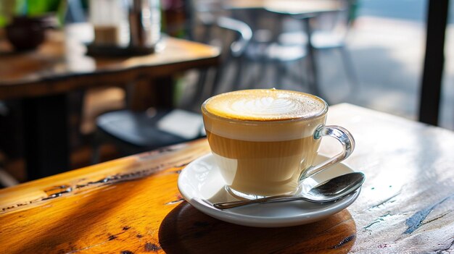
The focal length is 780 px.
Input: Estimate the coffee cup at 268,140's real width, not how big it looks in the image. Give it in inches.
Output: The coffee cup at 268,140: about 3.5 in.
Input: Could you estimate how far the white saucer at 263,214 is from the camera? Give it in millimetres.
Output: I'd estimate 612 mm.
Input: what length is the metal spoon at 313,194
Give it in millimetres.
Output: I make the metal spoon at 313,194 about 125 mm.
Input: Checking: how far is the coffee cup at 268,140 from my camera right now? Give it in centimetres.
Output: 62.0 cm.
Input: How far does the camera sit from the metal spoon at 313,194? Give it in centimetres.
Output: About 64.3 cm.
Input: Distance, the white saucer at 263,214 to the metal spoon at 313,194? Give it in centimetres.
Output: They're about 5.4 cm apart.
